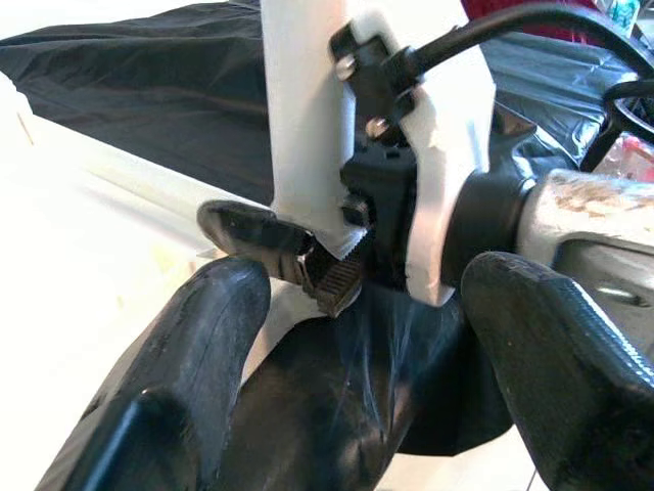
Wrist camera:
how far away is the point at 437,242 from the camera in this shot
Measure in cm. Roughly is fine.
14 cm
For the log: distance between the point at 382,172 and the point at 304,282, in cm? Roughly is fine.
6 cm
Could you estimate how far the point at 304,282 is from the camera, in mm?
176 mm
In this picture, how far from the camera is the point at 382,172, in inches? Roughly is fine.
6 in
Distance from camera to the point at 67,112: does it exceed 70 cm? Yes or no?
no
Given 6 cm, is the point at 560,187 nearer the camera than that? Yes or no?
no
